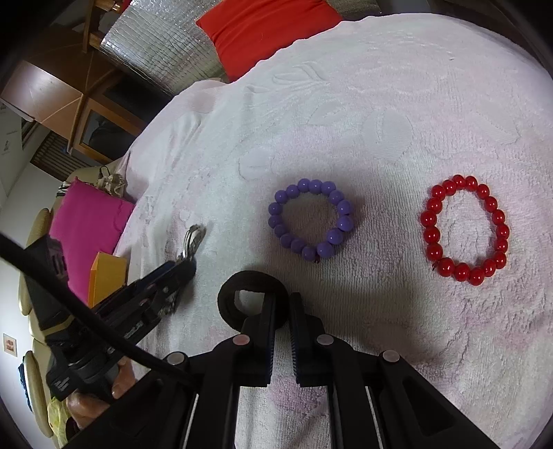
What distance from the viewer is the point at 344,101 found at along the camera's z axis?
153mm

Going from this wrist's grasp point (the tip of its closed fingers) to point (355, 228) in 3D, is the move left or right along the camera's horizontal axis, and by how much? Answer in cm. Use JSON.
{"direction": "right", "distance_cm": 4.2}

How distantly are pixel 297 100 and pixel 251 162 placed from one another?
0.092 m

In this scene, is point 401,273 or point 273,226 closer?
point 401,273

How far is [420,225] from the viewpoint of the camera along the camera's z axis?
0.314ft

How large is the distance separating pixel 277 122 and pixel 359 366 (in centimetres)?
21.5

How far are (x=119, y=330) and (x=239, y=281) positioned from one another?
0.089 meters

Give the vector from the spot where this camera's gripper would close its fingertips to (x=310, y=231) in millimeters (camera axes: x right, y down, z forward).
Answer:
(17, -44, 1)

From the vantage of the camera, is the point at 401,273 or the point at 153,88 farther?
the point at 153,88

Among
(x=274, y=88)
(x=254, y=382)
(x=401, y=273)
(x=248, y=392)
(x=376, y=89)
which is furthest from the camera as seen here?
(x=274, y=88)

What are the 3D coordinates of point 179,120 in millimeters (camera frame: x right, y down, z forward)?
(-241, -297, 408)

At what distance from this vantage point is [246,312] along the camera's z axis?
0.445 feet

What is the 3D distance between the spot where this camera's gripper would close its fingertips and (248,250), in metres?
0.048

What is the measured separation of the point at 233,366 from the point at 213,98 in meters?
0.553

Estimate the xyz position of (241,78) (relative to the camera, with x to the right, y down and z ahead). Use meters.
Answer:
(-0.092, -0.398, 0.392)

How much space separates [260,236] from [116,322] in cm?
12.0

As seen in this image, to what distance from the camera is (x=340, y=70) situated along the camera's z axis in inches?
6.92

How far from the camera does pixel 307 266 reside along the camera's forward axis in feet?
0.409

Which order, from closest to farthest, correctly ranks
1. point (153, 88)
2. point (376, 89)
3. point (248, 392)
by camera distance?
point (248, 392) < point (376, 89) < point (153, 88)

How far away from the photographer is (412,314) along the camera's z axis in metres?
0.084

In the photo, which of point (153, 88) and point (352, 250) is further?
point (153, 88)

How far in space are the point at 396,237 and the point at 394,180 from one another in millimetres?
37

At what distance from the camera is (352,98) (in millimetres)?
149

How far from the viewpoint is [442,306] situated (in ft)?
0.252

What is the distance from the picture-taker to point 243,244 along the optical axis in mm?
161

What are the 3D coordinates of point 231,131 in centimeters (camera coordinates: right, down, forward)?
(-6.6, -15.1, 25.3)

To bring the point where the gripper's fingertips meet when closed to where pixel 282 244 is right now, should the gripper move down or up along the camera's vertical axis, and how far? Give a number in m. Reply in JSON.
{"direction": "up", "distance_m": 0.036}
